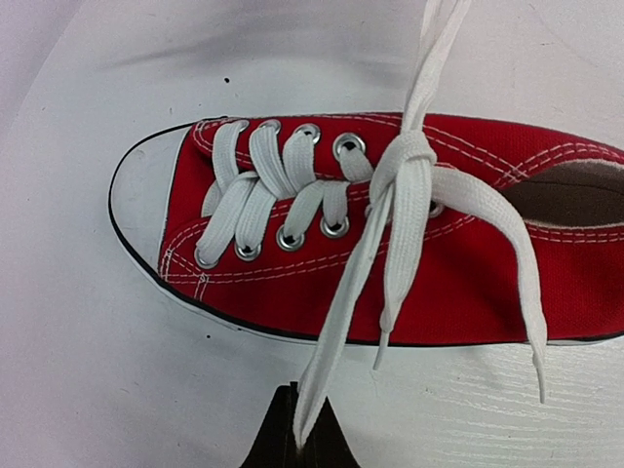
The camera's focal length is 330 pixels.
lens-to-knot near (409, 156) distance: 8 cm
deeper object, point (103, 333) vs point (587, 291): point (103, 333)
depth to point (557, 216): 8 cm
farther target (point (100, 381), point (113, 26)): point (113, 26)
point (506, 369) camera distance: 11 cm
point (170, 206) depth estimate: 12 cm
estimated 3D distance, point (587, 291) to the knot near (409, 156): 7 cm
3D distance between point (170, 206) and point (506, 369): 15 cm
